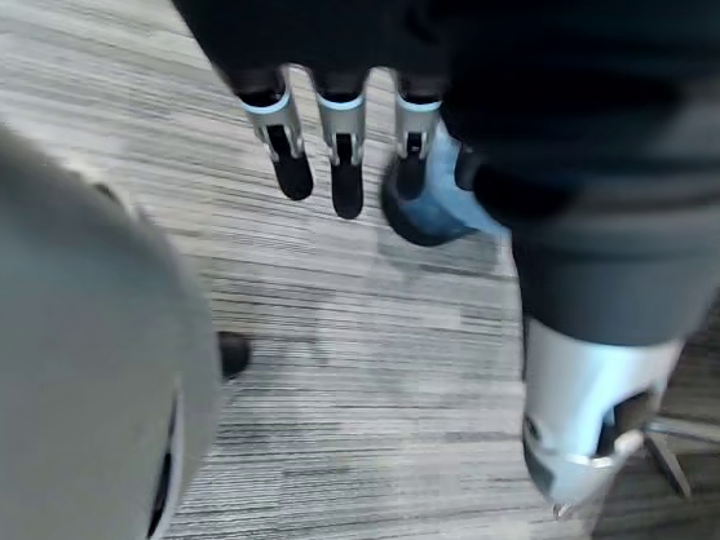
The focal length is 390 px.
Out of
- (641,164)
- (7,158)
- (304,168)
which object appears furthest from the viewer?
(304,168)

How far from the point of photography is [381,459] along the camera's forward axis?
1.835ft

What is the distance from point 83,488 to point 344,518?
49.9cm

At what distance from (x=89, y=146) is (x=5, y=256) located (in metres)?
0.530

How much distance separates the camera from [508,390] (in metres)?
0.630

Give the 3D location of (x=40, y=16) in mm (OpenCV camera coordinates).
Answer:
(-417, -333, 542)

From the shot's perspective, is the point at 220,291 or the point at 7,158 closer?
the point at 7,158

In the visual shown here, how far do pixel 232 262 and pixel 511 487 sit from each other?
0.558m

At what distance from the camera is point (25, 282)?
0.099m

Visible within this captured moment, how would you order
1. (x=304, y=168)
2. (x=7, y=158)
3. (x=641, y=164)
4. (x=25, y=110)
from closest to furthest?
(x=641, y=164) < (x=7, y=158) < (x=304, y=168) < (x=25, y=110)

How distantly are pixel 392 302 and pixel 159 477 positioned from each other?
455 mm

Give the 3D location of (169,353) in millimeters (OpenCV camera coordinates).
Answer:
(-77, 34, 164)

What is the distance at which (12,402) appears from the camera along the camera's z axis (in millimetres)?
98

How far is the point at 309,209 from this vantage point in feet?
1.943

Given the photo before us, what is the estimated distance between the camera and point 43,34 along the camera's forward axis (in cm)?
53.9

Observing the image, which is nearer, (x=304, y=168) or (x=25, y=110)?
(x=304, y=168)

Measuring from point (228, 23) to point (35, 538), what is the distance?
0.139 m

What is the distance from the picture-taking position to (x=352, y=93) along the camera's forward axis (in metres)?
0.124

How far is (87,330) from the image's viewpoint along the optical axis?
0.117 metres

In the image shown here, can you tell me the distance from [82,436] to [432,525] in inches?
23.07

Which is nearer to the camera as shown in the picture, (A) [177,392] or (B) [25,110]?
(A) [177,392]

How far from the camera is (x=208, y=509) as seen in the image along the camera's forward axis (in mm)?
496

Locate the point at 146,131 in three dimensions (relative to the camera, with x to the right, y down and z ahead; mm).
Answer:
(-284, -186, 550)
